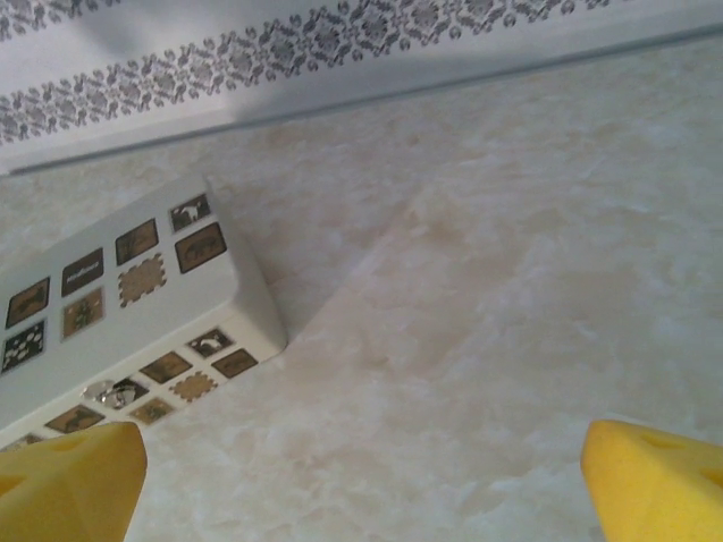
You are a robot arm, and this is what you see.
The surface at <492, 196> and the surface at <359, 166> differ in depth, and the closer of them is the surface at <492, 196>.
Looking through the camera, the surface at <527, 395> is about 29.1 cm away.
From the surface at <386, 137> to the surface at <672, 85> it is 28.1 cm.
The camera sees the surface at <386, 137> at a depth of 50.1 cm.
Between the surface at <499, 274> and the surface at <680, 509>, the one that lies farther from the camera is the surface at <499, 274>.
